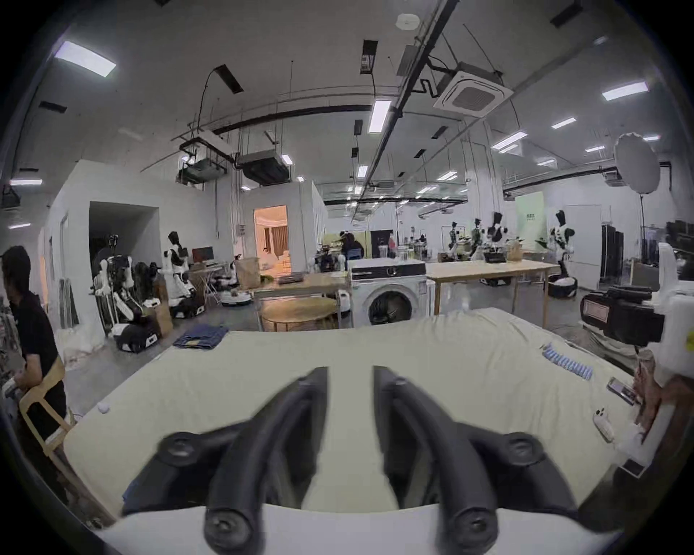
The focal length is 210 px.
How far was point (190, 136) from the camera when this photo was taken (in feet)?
10.541

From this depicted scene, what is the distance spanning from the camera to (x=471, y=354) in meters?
0.686

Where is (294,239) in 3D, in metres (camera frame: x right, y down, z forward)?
(-1.655, -1.212, 6.207)

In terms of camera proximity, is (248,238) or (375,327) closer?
(375,327)

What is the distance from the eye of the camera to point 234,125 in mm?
2942

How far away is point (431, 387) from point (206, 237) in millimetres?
6318

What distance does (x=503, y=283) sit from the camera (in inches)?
138.75

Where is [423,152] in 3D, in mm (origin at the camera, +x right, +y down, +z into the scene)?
(3447, -5699, 7782)

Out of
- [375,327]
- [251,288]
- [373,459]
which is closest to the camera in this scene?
[373,459]

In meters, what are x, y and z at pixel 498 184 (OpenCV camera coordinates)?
(4.904, -3.055, 5.073)

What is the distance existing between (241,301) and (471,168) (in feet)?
24.522

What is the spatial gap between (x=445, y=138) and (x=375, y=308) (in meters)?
8.364

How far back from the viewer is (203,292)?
3.809 metres

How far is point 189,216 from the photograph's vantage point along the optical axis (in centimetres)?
424.0

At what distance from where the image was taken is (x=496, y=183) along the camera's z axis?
5.083m

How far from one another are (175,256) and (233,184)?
3493 millimetres

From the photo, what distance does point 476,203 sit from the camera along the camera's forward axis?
18.025 ft

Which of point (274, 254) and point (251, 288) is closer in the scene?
point (251, 288)

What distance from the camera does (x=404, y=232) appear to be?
7868 millimetres

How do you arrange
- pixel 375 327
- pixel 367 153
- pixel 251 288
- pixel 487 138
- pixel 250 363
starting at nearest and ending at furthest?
1. pixel 250 363
2. pixel 375 327
3. pixel 251 288
4. pixel 487 138
5. pixel 367 153

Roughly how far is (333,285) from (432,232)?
7074mm

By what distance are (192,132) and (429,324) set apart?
5830 millimetres

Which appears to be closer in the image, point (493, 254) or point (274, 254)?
point (493, 254)
